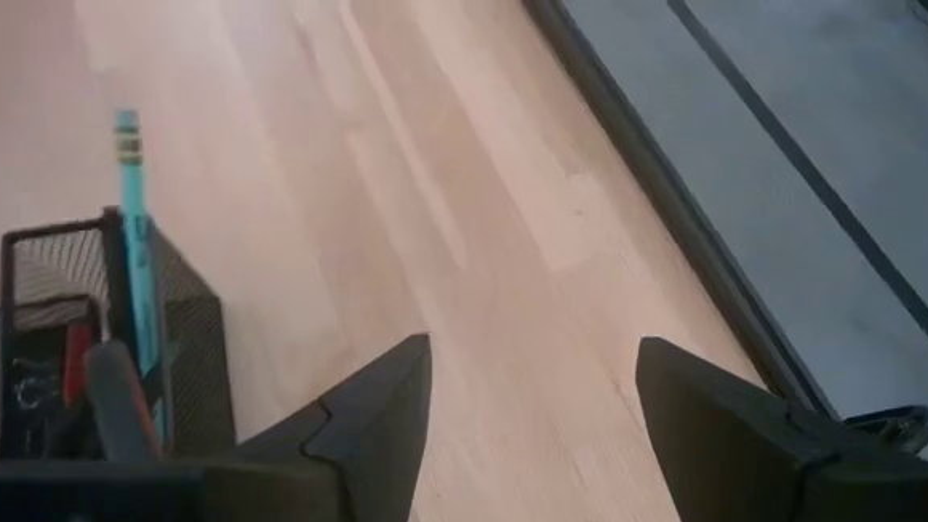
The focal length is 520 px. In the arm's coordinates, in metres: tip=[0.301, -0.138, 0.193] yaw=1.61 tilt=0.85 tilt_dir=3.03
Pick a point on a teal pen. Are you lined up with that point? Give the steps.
Teal pen: at (133, 240)
Where the gripper would land if lowered straight down: (443, 489)
Gap right in the picture ≈ -0.141 m
Gap up in the picture ≈ 0.082 m
Picture right, in the arm's axes = (cos(yaw), sin(yaw)) = (cos(1.61), sin(1.61)) = (-0.039, 0.999)
Picture up, in the arm's axes = (-sin(yaw), cos(yaw)) = (-0.999, -0.039)
Move = gap right · picture right + gap up · picture up = -0.141 · (-0.039, 0.999) + 0.082 · (-0.999, -0.039) = (-0.076, -0.144) m
Target = tip + move = (0.301, -0.138) + (-0.076, -0.144) = (0.225, -0.282) m
Distance to move = √((-0.076)² + (-0.144)²) = 0.163 m
Lined up (within 0.02 m)? 0.163 ≥ 0.02, so no
